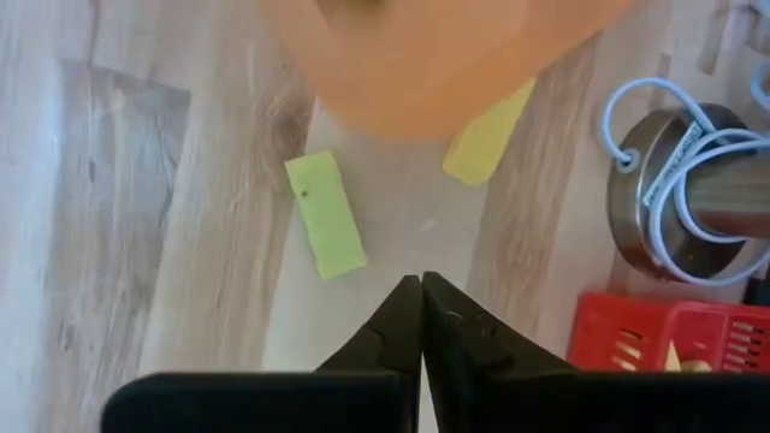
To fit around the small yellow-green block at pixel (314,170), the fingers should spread 0.019 meters.
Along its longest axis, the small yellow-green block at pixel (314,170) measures 0.052 meters.
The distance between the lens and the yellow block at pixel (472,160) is 0.172 meters.
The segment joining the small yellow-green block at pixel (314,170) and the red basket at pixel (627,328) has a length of 0.160 meters.
